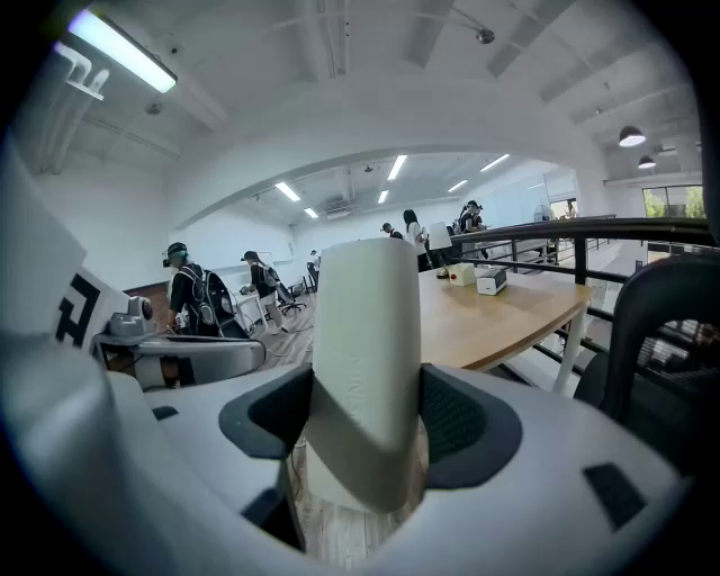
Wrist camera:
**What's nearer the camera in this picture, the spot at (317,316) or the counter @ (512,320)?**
the spot at (317,316)

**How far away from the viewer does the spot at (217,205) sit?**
around 1.69 m

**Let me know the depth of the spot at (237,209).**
around 3.48 m

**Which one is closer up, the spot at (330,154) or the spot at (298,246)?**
the spot at (330,154)

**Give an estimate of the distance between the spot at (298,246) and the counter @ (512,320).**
around 6.05 m

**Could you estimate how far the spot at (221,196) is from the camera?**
around 1.62 m

